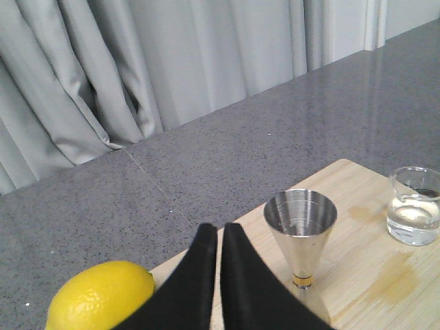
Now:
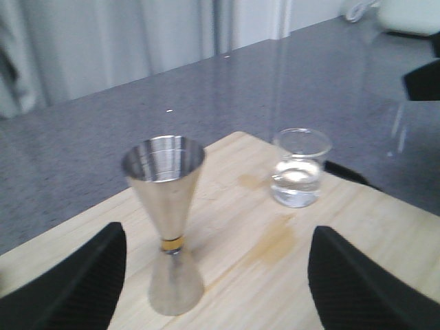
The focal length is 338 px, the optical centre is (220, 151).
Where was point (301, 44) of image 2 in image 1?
[399, 54]
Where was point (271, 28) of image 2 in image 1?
[365, 37]
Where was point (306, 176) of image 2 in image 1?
[423, 214]
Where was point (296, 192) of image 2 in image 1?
[413, 230]
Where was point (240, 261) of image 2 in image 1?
[362, 296]
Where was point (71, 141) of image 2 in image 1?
[187, 165]
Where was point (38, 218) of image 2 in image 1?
[173, 237]
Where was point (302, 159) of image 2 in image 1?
[420, 198]
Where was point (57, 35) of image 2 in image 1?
[171, 69]
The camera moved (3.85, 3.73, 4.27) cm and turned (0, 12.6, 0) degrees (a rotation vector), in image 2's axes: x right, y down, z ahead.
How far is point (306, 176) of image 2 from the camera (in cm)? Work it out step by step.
Match in image 1: (423, 214)
Lens distortion: small
With the camera's turn undone = (423, 214) rotated by (0, -12.6, 0) degrees = (332, 208)
Disparity in y = 208 - 176 = 32 px
Pixels from centre = 208 - 151 = 57 px
Depth = (focal length * move down - pixels from centre * move ahead) / disparity = (338 * 3.73 - 57 * 4.27) / 32 = (1260.74 - 243.39) / 32 = 1017.35 / 32 = 31.8 cm
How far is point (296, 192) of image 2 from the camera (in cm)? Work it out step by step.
Match in image 1: (413, 230)
Lens distortion: small
With the camera's turn undone = (413, 230) rotated by (0, -12.6, 0) degrees = (324, 223)
Disparity in y = 223 - 192 = 31 px
Pixels from centre = 223 - 151 = 72 px
Depth = (focal length * move down - pixels from centre * move ahead) / disparity = (338 * 3.73 - 72 * 4.27) / 31 = (1260.74 - 307.44) / 31 = 953.3 / 31 = 30.8 cm
